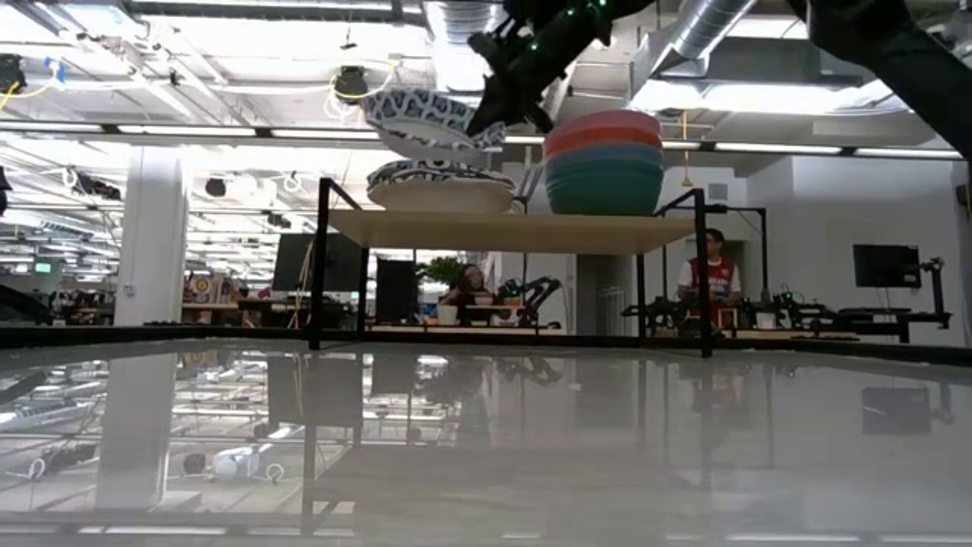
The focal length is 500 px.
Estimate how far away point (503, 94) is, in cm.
61.8
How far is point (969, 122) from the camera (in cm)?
40.4
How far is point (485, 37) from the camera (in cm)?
57.7
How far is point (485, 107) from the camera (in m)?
0.653
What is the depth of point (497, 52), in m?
0.568
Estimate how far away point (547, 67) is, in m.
0.625
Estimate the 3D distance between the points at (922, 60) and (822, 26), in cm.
9.3
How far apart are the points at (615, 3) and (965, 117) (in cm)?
36.9
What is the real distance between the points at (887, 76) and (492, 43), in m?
0.389
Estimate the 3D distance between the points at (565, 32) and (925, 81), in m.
0.360
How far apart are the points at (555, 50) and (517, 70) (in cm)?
5.2
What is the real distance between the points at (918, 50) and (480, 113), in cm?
44.4
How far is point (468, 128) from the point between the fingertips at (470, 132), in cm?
0.8
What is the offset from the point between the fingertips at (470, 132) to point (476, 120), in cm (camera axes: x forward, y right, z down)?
-1.5, 0.9, -1.2
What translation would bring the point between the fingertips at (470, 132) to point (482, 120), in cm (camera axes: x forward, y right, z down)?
-2.3, 1.7, -1.0
